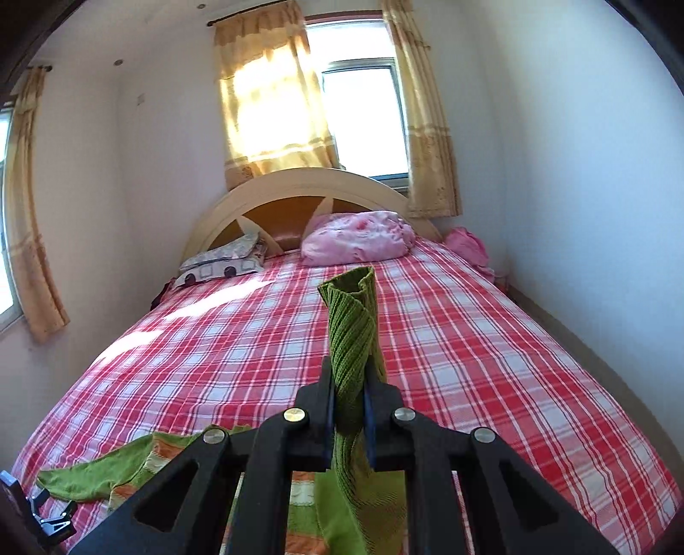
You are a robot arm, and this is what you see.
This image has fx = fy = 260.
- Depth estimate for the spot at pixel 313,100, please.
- 1.39 meters.
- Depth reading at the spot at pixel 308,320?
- 0.81 meters.
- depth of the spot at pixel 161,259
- 1.81 meters.
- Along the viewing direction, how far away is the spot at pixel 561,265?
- 1.11 meters.
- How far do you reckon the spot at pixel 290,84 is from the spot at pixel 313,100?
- 0.22 meters.
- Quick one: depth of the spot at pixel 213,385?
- 0.56 meters.
